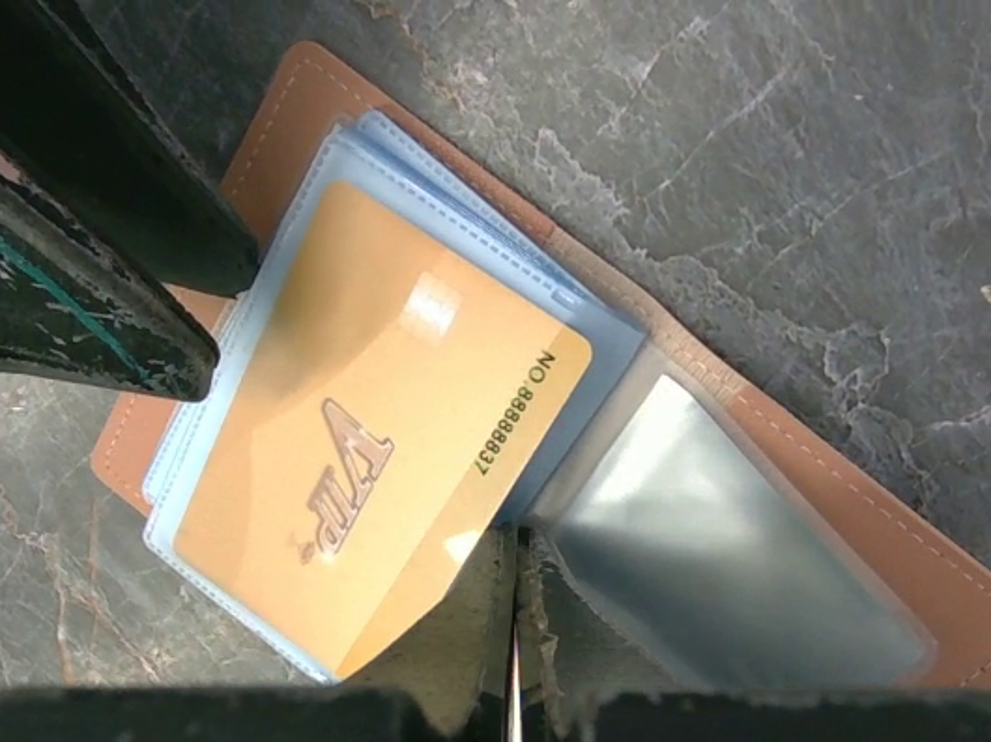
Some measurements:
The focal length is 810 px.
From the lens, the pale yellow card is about 140 mm away.
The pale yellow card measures 53 mm across.
